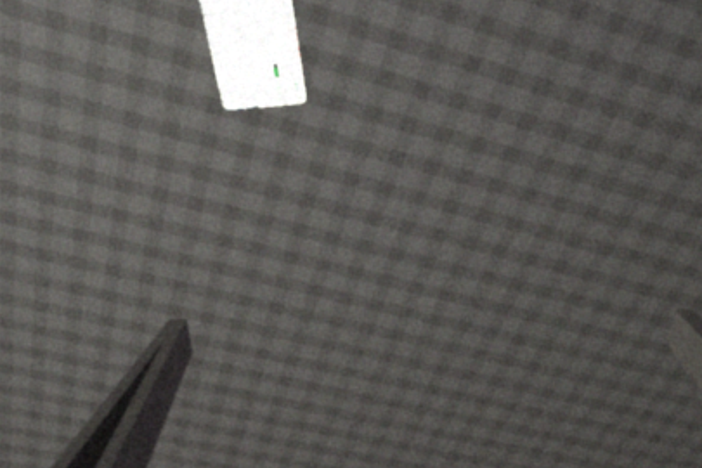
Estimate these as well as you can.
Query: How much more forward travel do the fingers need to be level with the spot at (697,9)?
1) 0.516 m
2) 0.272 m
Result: 2) 0.272 m
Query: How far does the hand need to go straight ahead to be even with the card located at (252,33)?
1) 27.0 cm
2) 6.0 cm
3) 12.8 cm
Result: 1) 27.0 cm
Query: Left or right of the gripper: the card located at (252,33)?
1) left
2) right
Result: 1) left
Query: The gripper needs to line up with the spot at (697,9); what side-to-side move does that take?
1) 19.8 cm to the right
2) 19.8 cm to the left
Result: 1) 19.8 cm to the right
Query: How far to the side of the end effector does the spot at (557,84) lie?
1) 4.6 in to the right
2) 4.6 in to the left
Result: 1) 4.6 in to the right
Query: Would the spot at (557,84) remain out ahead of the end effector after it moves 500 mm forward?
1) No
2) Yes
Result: 1) No
